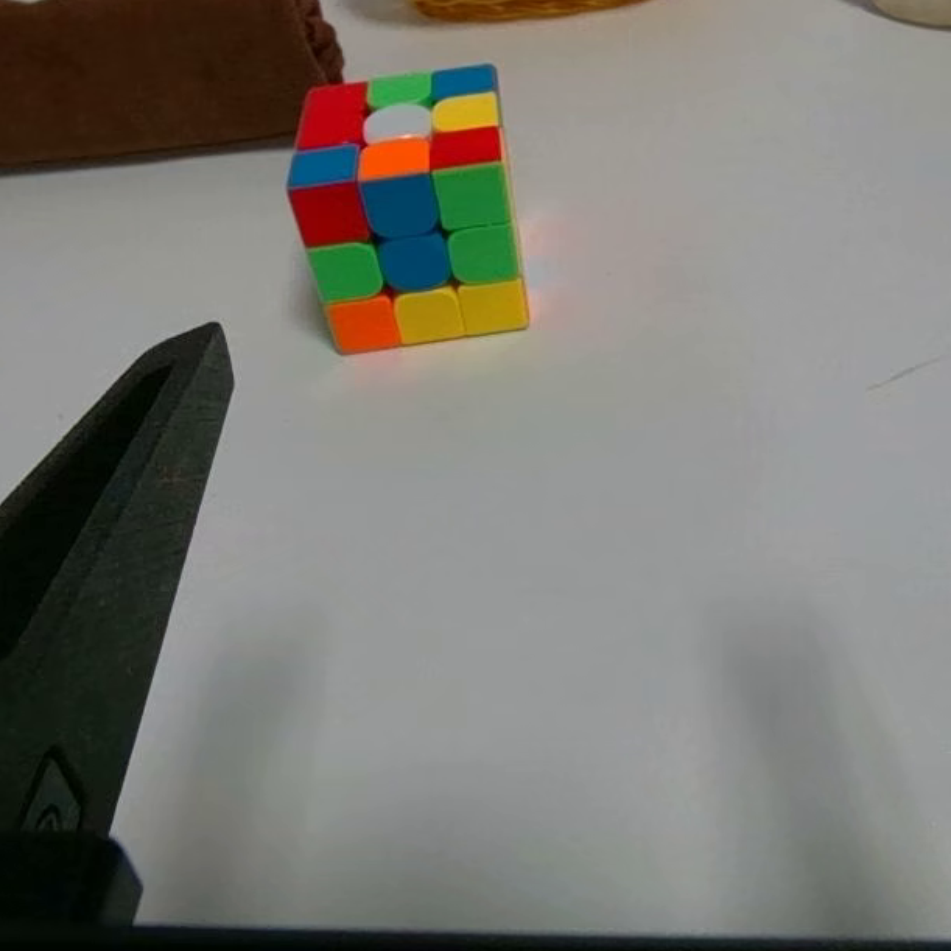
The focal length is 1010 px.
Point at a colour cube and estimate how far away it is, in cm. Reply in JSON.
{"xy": [396, 168], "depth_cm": 25.7}
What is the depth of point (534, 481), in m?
0.25
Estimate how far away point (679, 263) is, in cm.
30.8
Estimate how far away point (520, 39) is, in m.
0.43
